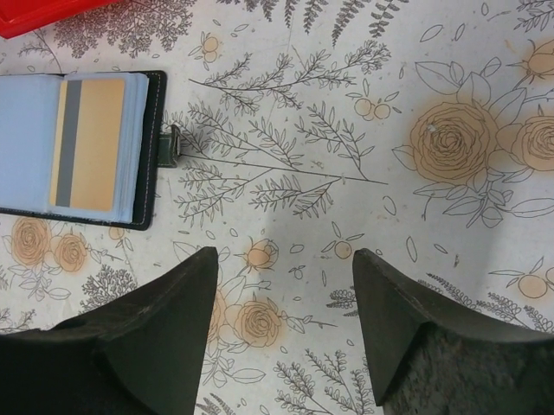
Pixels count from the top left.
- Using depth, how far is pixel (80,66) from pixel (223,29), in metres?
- 0.115 metres.
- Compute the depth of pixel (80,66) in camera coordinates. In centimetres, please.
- 27.1 centimetres.
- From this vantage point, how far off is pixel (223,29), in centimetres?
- 23.2 centimetres.
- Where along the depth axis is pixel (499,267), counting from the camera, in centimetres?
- 17.3 centimetres.
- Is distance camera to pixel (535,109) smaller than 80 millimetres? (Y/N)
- N.
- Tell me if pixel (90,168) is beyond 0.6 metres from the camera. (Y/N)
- N.
